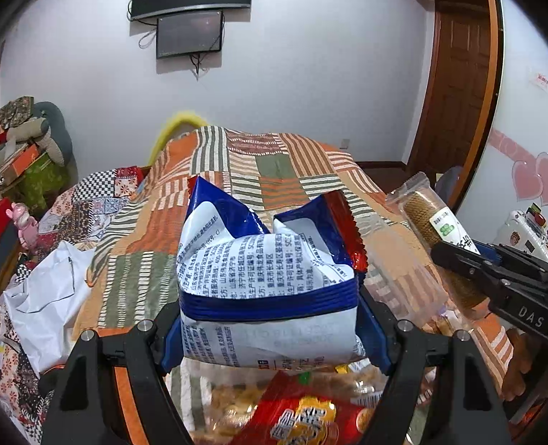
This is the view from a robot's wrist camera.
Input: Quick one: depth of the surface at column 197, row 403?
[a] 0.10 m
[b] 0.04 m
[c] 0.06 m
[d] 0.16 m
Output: d
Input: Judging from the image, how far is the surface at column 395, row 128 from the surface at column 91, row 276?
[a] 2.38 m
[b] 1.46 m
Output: a
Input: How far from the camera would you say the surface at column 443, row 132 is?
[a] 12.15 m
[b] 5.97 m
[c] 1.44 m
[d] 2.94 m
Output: c
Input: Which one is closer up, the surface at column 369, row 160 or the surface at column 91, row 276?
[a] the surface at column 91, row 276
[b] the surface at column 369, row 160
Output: a
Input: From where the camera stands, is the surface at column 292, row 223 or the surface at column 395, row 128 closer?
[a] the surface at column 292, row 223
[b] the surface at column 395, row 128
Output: a
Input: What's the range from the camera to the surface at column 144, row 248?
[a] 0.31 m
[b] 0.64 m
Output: a
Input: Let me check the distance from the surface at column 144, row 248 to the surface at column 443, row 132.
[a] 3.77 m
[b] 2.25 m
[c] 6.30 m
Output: b
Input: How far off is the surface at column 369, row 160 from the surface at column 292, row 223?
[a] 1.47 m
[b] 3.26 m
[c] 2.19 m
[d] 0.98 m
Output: c
